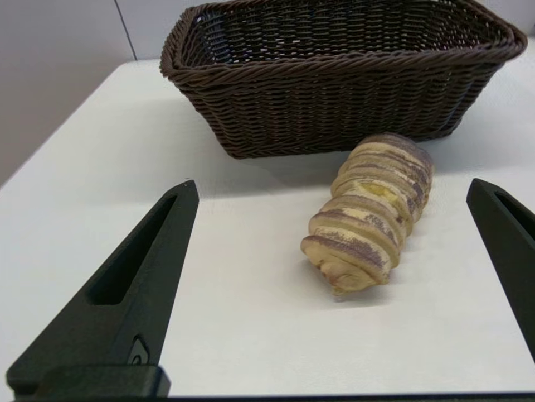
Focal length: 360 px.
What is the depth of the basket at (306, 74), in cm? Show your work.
Physical size ≈ 25.4 cm
Edge pixels: (169, 79), (489, 79)
Size in pixels = 489 - 169 = 320 px
Depth = focal length · physical size / size in pixels = 360 · 25.4 / 320 = 28.6 cm
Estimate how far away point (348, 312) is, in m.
0.223
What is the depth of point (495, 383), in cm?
18.7
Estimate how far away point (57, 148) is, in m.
0.393
